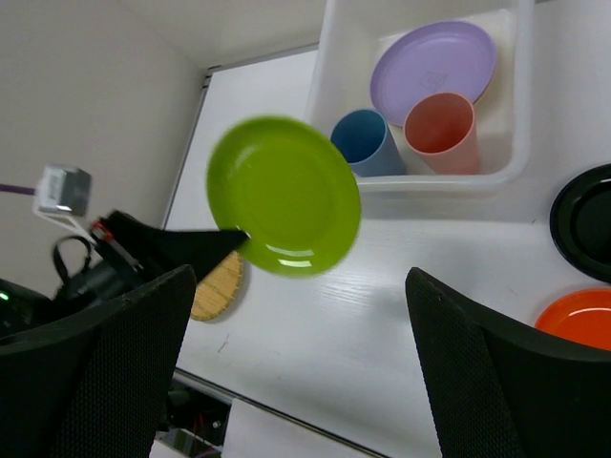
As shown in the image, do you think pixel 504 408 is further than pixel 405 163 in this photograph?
No

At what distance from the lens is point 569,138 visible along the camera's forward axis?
0.499 m

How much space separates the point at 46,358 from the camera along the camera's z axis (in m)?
0.067

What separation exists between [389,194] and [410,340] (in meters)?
0.229

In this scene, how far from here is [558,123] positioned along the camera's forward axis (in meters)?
0.512

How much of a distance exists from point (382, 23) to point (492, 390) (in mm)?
731

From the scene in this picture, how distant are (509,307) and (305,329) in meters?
0.308

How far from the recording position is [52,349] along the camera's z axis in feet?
0.228

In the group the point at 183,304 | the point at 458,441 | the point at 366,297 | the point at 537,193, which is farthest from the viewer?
the point at 366,297

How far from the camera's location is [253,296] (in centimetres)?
69.2

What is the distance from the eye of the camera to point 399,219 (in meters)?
0.590

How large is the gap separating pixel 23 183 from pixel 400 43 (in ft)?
2.403

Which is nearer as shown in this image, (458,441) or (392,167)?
(458,441)

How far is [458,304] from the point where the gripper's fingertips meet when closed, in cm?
6.6

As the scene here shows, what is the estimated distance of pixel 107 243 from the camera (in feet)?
1.028

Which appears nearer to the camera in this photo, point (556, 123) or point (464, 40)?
point (556, 123)

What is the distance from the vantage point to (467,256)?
20.59 inches

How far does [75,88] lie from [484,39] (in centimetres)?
76.9

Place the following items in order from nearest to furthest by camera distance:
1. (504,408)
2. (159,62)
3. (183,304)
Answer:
(504,408) < (183,304) < (159,62)

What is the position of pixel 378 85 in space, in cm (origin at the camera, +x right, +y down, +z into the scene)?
(11.2, -24.5, 64.9)

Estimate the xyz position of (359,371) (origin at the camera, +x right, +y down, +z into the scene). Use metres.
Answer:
(0.067, 0.215, 0.553)

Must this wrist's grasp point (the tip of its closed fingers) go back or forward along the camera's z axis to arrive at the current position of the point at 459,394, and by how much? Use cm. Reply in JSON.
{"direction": "back", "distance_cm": 5.5}

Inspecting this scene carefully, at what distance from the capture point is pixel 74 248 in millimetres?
774

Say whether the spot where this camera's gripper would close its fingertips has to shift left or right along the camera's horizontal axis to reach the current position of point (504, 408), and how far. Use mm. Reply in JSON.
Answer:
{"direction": "right", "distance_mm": 43}

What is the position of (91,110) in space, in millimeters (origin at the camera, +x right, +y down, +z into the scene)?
(-469, -245, 781)

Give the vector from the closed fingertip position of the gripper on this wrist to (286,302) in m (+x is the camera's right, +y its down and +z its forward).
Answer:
(-0.041, 0.114, 0.502)

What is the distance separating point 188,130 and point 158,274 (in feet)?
2.368
